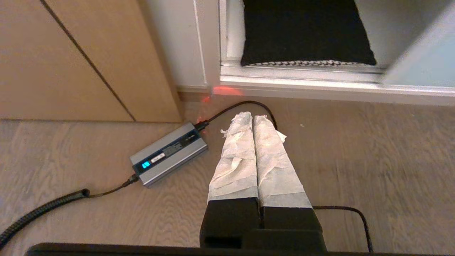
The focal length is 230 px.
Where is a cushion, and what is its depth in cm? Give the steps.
Location: (305, 32)
Endpoints: (245, 33), (366, 33)
Apparent size = 366 - 245 = 121 px
True size ~ 40.7 cm
Depth = focal length * true size / apparent size = 230 * 40.7 / 121 = 77.4 cm
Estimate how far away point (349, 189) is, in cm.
71.3
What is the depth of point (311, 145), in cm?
77.5
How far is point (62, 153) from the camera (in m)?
0.764
